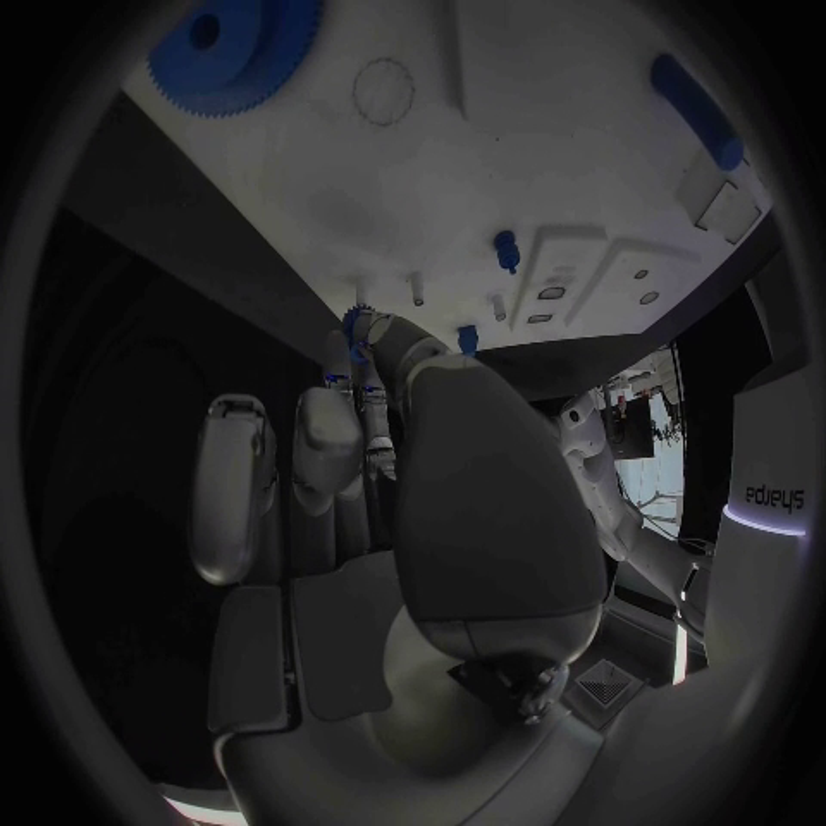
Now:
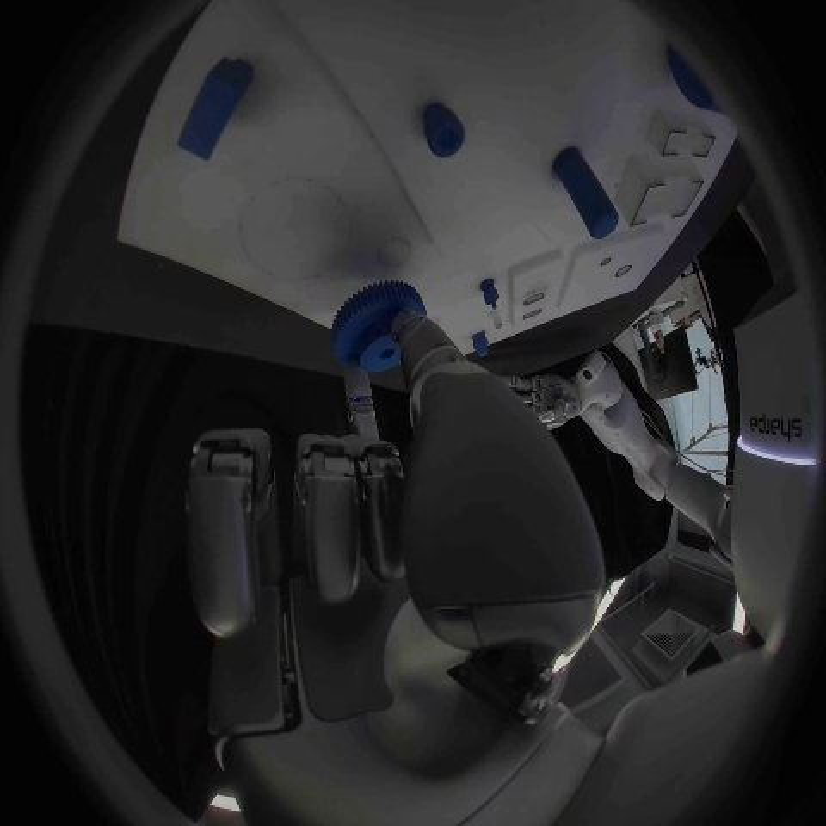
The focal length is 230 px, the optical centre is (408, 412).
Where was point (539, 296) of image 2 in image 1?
[558, 293]
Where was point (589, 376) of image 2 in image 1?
[576, 417]
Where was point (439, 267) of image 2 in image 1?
[451, 170]
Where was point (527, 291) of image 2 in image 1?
[549, 276]
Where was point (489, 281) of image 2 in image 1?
[508, 235]
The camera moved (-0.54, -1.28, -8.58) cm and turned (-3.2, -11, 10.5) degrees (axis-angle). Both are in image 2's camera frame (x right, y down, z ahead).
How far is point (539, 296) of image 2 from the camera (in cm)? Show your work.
Match in image 1: (558, 293)
Lens distortion: too large to triangulate
Depth by eye ≈ 21.6 cm
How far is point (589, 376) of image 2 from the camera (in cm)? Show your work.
Match in image 1: (576, 417)
Lens distortion: too large to triangulate
Depth by eye ≈ 36.2 cm
